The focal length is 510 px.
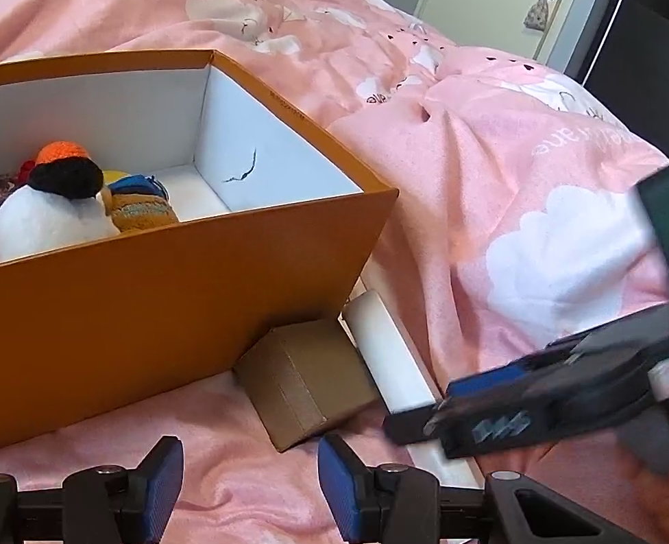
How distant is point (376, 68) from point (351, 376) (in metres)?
0.697

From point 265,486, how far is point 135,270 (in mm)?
123

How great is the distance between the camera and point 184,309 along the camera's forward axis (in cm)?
22.7

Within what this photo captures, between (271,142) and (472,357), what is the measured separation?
201 mm

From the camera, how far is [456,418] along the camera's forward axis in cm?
20.0

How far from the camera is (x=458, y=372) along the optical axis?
30.7cm

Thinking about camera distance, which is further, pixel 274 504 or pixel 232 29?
pixel 232 29

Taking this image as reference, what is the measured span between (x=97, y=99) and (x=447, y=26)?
245.9 cm

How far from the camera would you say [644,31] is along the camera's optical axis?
1.656m

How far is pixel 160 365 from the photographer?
0.244 m

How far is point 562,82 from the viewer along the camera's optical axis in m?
0.575

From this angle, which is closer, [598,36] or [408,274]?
[408,274]

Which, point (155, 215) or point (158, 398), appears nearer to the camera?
point (158, 398)

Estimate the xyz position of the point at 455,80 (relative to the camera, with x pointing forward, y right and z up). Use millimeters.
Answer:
(549, 144, 220)

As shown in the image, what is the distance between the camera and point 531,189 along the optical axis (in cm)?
33.8

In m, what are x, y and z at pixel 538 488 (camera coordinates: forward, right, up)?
(0.091, 0.042, -0.041)

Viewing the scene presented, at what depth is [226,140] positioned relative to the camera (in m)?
0.393

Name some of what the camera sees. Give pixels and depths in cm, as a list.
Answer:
- long white box (388, 348): 28.8 cm
- small brown carton (306, 382): 26.6 cm
- open orange box (87, 321): 19.0 cm
- pink duvet (526, 196): 33.6 cm
